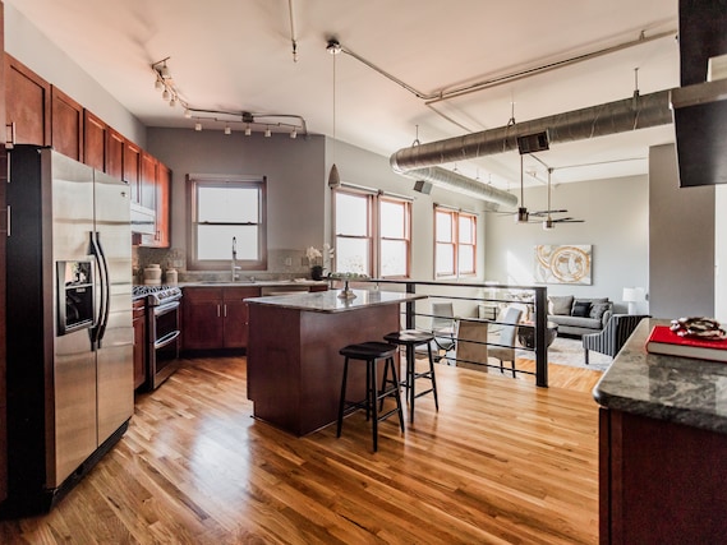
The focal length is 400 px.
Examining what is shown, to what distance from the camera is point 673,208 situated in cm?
550

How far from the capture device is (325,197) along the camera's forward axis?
18.9ft

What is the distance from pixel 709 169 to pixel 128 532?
280 cm

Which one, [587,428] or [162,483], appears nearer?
[162,483]

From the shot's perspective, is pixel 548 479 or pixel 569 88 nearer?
pixel 548 479

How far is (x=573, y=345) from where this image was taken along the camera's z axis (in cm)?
812

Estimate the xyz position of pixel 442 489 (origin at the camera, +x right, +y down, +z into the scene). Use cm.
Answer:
(42, 116, 211)

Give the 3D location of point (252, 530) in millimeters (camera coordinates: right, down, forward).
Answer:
(-506, 1175, 1810)

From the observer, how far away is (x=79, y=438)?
2212 mm

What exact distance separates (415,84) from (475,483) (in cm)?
364

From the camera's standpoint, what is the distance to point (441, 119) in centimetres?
508

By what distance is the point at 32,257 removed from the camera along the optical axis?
198 centimetres

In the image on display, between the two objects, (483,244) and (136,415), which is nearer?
(136,415)

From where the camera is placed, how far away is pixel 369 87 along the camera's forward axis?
4175 millimetres

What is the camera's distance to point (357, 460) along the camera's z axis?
7.99ft

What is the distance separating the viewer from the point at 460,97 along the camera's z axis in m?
4.39

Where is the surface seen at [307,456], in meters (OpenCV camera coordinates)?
(-0.35, 1.15, 2.49)

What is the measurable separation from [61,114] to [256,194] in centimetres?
273

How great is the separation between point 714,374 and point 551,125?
12.5 ft

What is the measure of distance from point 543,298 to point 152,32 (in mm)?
4044

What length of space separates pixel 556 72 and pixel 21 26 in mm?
4455

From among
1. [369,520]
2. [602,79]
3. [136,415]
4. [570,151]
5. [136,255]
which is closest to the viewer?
[369,520]

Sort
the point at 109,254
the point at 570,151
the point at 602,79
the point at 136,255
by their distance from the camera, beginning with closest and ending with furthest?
the point at 109,254 < the point at 602,79 < the point at 136,255 < the point at 570,151
